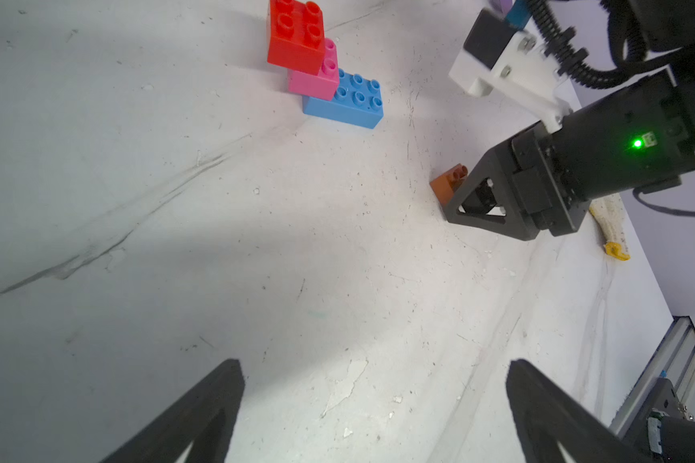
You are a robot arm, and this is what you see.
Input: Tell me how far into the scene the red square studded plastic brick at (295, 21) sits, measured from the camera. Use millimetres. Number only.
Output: 161
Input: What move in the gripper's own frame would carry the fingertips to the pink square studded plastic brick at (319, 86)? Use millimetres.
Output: left by 41, up by 82, forward by 146
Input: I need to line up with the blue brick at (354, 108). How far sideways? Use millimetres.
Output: left by 19
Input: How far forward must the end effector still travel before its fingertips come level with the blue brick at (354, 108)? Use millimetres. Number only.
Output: 168
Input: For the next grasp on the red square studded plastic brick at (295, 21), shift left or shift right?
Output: left
